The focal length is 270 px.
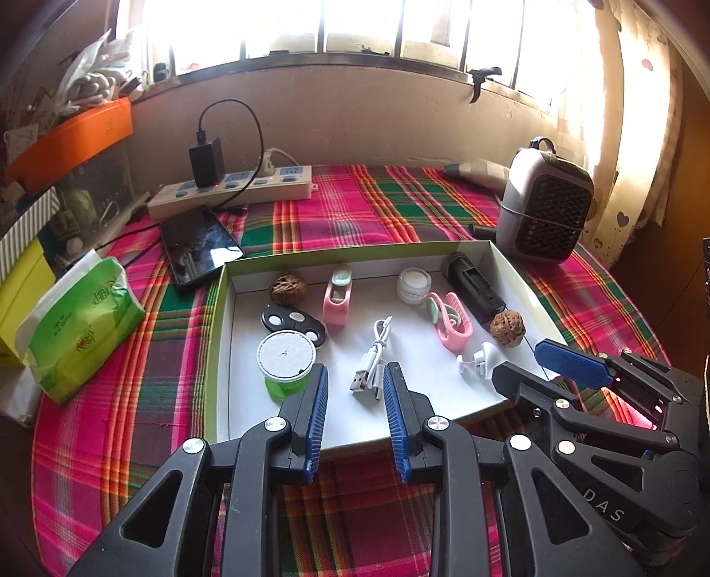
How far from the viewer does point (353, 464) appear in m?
0.137

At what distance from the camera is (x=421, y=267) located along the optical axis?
0.242 metres

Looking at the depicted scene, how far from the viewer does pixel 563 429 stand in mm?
77

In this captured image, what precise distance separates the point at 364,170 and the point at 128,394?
46.4cm

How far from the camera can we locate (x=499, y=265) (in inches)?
8.95

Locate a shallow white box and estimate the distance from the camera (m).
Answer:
[355,251], 0.216 m

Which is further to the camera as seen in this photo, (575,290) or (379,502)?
(575,290)

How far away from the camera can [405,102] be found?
408 millimetres

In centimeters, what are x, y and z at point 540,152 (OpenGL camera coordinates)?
(18.9, 15.2, -20.0)

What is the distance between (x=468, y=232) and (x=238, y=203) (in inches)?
12.07

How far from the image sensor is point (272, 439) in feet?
0.233

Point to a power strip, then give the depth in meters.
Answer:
[231, 188], 0.322 meters

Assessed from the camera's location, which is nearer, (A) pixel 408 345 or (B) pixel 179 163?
(A) pixel 408 345

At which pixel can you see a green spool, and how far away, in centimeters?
(285, 361), 14.4 centimeters

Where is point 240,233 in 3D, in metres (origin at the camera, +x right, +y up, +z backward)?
(-0.131, 0.079, -0.288)

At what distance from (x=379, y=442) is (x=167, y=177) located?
56.4 cm

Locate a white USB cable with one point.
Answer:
[374, 359]

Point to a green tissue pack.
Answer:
[79, 319]

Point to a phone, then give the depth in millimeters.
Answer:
(200,246), 253 millimeters

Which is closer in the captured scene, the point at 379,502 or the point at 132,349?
the point at 379,502

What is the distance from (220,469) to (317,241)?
24.3 centimetres

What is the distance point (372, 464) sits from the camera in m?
0.137

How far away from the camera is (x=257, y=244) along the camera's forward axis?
0.271m
